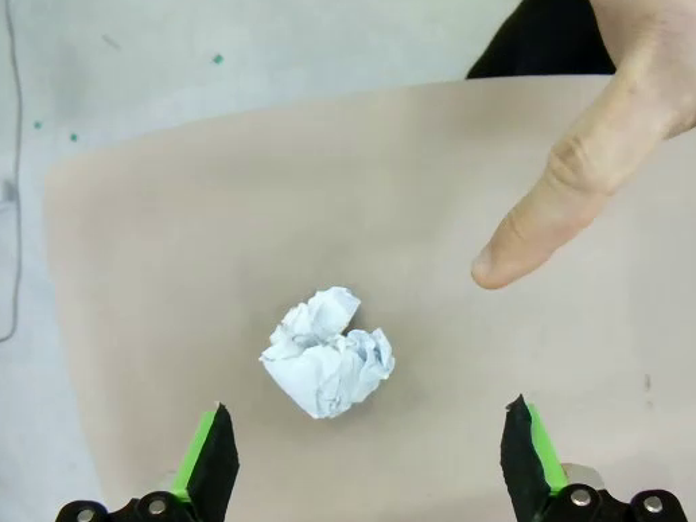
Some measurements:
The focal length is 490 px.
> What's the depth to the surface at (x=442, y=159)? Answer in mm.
~229mm
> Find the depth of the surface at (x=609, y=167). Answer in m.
~0.117m
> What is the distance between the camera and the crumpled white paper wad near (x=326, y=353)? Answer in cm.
~19.9cm
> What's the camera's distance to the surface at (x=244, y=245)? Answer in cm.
~23.2cm
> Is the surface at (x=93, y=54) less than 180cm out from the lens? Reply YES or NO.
YES
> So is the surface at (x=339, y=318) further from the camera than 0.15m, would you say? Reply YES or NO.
YES
